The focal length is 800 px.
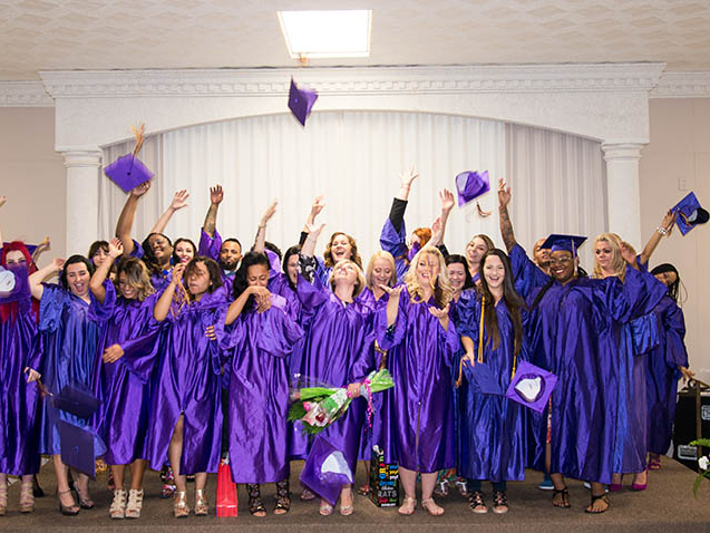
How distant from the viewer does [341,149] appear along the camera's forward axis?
752 cm

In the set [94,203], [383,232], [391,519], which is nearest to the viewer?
[391,519]

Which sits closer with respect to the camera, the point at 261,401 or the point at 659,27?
the point at 261,401

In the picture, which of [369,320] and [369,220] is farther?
[369,220]

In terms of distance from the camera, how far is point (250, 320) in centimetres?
459

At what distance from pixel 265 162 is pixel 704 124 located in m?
4.19

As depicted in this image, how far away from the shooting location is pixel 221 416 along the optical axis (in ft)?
15.3

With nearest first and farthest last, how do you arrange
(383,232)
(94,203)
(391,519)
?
(391,519), (383,232), (94,203)

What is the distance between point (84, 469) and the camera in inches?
179

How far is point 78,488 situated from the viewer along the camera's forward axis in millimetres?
4833

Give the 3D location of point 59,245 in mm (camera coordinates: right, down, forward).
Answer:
(-2809, -196, 7568)

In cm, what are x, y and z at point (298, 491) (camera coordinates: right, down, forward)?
(-37, 147, 521)

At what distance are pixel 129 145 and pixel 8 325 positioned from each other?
3.22 metres

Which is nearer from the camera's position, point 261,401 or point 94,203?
point 261,401

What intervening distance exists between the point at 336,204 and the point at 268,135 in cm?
93

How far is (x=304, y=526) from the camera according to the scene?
447cm

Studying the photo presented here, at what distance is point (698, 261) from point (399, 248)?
350cm

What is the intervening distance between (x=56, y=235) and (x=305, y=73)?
282cm

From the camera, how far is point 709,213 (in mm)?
7601

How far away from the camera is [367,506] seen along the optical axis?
4755 millimetres

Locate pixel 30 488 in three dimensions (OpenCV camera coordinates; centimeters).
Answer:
(-194, 133, 476)

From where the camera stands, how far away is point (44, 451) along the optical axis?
185 inches

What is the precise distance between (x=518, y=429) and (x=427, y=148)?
3.58 metres
